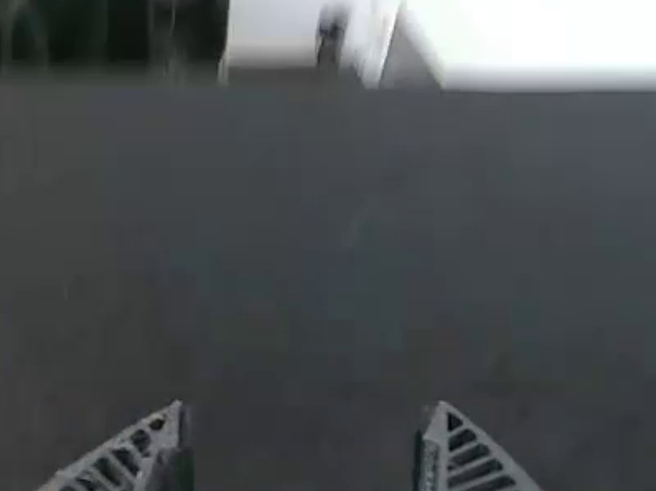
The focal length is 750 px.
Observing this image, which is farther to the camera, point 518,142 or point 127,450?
point 518,142

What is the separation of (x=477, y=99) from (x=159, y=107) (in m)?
0.17

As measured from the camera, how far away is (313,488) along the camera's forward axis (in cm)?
25.3

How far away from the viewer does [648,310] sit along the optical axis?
1.080 feet

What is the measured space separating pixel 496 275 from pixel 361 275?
5.9cm

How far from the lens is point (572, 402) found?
292 mm

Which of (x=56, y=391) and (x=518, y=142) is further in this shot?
(x=518, y=142)

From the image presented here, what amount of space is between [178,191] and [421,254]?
0.381 feet

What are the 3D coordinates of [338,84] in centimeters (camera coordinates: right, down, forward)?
(0.5, -8.9, 42.2)

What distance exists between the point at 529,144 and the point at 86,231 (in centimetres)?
22.8

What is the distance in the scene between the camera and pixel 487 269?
1.102ft

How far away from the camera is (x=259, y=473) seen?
0.25 m

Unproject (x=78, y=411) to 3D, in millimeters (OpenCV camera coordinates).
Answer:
(-91, 61, 262)

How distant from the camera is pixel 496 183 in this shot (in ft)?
1.24

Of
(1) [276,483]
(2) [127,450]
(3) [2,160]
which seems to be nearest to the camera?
(2) [127,450]

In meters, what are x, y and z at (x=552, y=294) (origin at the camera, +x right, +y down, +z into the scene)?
(0.095, 0.021, 0.330)

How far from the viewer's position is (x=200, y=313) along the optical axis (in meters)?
0.30

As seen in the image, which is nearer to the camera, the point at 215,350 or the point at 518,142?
the point at 215,350

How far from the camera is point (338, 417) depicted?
0.27m

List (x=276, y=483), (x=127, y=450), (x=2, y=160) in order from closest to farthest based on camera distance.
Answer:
1. (x=127, y=450)
2. (x=276, y=483)
3. (x=2, y=160)

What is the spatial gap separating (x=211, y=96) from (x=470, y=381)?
8.23 inches

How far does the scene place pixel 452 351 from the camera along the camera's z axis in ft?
0.99

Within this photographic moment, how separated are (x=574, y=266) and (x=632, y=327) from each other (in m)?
0.04
